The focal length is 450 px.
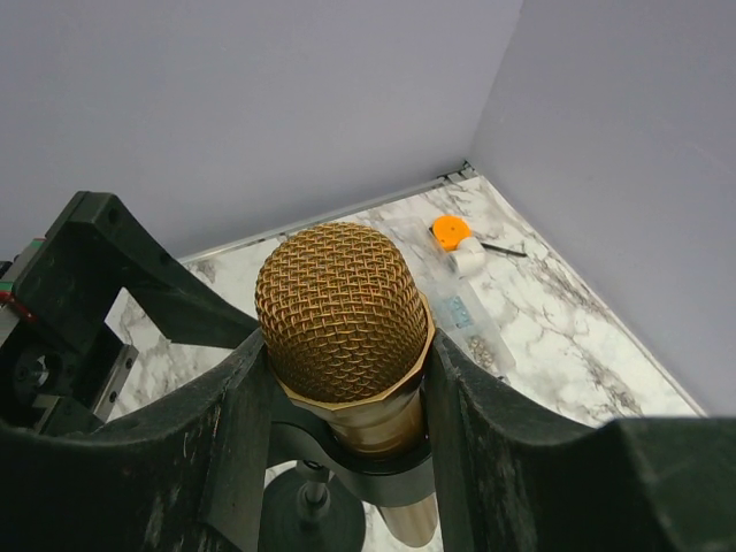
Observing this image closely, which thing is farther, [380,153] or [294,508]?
[380,153]

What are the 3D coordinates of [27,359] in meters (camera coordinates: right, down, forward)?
(-0.144, 0.034, 0.187)

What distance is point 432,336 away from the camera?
0.431ft

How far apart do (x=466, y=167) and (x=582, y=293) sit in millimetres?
302

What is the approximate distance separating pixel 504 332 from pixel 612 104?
31.3cm

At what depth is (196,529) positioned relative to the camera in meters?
0.07

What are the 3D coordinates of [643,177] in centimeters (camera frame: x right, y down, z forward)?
(33.2, -12.3, 54.5)

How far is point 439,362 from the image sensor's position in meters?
0.11

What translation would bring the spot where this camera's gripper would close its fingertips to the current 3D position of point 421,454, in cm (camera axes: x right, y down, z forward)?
(2.4, 4.2, 0.8)

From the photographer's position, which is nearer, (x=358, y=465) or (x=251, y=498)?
(x=251, y=498)

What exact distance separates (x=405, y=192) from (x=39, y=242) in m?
0.61

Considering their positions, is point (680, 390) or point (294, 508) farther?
point (680, 390)

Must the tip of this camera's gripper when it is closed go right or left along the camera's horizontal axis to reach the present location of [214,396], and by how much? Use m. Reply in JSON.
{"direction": "left", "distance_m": 0.025}

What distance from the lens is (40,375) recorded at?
0.20 meters

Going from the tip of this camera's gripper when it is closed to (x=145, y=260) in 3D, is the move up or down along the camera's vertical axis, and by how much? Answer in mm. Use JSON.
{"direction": "up", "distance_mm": 28}

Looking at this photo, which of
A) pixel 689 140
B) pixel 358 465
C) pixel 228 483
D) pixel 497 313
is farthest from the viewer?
pixel 497 313

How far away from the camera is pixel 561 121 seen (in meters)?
0.62

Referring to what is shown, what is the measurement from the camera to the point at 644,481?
33 millimetres

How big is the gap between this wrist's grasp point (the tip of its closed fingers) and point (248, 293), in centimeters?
45.7

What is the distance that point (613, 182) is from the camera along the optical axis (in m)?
0.58

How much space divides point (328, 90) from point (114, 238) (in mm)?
420

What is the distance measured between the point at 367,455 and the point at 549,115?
61.4 cm

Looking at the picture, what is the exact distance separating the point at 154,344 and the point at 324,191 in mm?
324

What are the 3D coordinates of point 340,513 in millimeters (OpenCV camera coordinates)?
(-29, 226, 432)

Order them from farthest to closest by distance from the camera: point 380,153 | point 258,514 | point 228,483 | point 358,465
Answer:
point 380,153
point 358,465
point 258,514
point 228,483

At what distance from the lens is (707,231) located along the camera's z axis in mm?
500

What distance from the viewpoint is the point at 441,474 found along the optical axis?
10.3cm
